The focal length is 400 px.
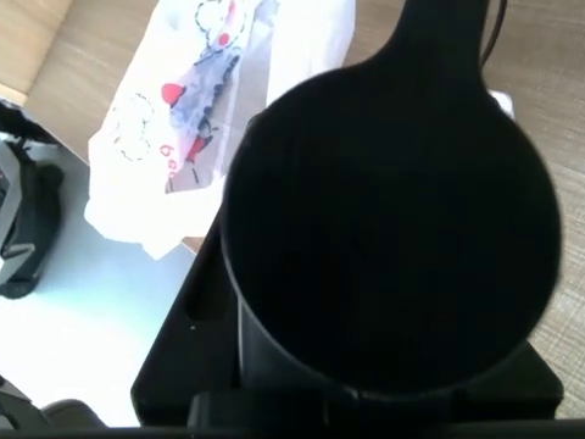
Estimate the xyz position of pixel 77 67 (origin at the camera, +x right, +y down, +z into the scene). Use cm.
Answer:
(-33.3, -23.5, 60.6)

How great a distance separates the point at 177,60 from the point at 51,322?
5.252 feet

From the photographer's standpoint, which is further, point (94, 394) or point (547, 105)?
point (94, 394)

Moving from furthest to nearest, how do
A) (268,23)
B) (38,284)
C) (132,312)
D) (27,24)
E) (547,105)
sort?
(38,284) → (132,312) → (27,24) → (268,23) → (547,105)

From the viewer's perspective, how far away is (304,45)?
292 mm

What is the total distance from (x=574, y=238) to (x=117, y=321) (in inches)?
58.62

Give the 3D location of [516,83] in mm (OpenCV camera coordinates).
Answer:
(165, -101, 299)

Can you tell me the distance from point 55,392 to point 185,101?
158.7cm

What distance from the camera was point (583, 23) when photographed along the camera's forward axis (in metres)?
0.287

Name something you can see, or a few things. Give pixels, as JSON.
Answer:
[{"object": "black bottle", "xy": [391, 232]}]

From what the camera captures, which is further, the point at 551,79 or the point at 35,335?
the point at 35,335

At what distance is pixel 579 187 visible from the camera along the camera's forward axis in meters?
0.266

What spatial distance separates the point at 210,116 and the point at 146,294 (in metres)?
1.123

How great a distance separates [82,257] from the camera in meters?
1.613

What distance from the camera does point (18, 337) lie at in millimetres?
1741

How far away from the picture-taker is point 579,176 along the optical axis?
0.267 m

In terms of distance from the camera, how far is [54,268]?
1.692 metres

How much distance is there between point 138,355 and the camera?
1.363 meters
